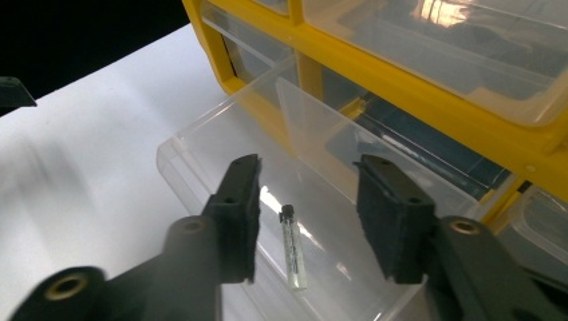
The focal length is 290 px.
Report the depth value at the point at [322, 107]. Approximately 146 mm.
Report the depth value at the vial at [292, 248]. Approximately 172 mm.
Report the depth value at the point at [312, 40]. Approximately 146 mm.
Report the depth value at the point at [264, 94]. Approximately 164 mm.
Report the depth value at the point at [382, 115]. Approximately 238 mm.
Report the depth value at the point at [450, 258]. Approximately 62 mm.
